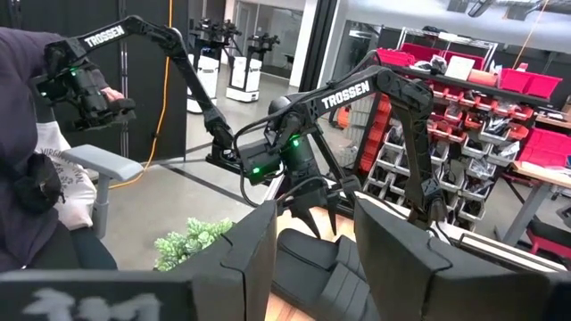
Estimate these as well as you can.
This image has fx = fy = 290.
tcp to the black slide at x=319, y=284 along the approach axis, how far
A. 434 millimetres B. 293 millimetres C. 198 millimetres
B

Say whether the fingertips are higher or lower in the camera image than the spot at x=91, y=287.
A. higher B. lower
A

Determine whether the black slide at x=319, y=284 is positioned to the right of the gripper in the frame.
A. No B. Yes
B

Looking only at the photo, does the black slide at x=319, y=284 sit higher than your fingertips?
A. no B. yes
A

